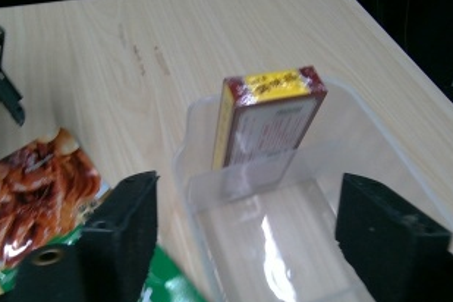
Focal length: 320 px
* **width of the box @ x=269, y=122 in scene:** 2.5 inches
* **the box @ x=269, y=122 z distance from camera:** 8.0 inches
